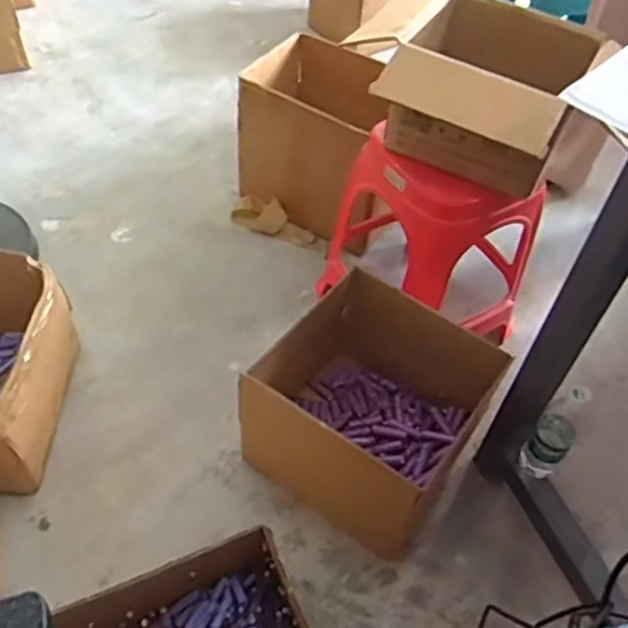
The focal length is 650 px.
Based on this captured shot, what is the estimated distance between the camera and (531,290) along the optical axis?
178.7 centimetres

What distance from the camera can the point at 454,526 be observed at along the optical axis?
1.23 meters

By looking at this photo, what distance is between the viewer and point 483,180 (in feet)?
3.81

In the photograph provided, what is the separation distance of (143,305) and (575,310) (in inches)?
38.48

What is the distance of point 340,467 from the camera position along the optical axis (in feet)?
3.38

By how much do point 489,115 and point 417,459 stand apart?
0.65 meters

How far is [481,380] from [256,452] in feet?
1.43

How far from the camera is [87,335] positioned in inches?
57.79

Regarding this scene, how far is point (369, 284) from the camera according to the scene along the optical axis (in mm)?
1211

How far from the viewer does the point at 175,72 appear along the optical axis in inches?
91.07

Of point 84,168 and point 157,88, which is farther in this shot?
point 157,88

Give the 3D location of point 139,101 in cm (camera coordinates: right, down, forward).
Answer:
(-58.2, -71.0, 216.8)

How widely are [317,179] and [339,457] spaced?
0.85 meters

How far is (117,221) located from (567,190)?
136.8cm

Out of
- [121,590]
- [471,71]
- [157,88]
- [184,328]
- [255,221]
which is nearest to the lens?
[121,590]

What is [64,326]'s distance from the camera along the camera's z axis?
4.282ft

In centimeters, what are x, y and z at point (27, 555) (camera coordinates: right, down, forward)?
(-51.0, 43.0, 116.5)

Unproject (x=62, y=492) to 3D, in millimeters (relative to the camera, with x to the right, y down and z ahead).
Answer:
(-484, 344, 1261)

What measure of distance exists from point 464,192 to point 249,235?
74.1cm

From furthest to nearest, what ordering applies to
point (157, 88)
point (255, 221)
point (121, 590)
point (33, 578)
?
point (157, 88)
point (255, 221)
point (33, 578)
point (121, 590)

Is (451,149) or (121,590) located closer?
(121,590)

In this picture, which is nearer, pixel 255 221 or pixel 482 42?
pixel 482 42

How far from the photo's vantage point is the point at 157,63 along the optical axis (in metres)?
2.26
